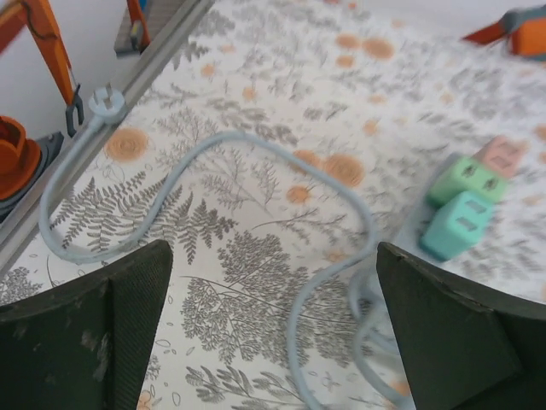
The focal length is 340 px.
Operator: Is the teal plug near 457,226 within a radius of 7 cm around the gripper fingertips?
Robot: No
